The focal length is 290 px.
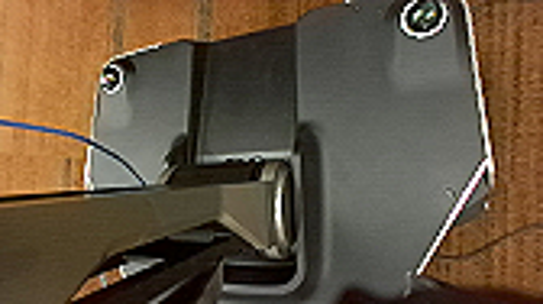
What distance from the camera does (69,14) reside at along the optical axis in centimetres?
99.5

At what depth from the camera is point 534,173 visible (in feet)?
1.832

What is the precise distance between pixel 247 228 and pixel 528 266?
602mm

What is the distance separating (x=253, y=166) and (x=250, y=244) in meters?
0.099

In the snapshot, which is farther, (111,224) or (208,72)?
(208,72)

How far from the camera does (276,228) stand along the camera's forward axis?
32.5cm

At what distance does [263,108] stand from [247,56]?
110mm

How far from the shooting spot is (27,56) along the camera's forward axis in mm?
1059

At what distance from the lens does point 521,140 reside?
1.846 feet

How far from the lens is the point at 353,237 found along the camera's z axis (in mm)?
363

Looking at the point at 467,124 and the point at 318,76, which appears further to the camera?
the point at 318,76

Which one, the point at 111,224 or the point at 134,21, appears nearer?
the point at 111,224

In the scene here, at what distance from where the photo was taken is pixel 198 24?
2.695ft

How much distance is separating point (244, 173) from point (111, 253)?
0.207 metres

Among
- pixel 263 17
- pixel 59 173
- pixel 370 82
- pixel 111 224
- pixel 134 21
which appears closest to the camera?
pixel 111 224

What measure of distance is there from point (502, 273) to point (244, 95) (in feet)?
1.987

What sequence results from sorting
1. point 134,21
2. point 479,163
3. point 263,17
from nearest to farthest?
point 479,163 → point 263,17 → point 134,21

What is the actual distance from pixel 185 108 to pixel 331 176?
27.1cm

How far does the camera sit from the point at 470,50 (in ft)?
1.188

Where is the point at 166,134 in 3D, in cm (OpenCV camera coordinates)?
(-17.8, -3.1, 49.9)

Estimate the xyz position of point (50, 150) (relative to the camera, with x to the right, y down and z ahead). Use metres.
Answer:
(-0.775, -0.006, 1.025)

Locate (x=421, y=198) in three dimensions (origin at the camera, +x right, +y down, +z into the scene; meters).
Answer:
(0.182, 0.056, 0.351)

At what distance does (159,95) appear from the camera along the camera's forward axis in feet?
1.703
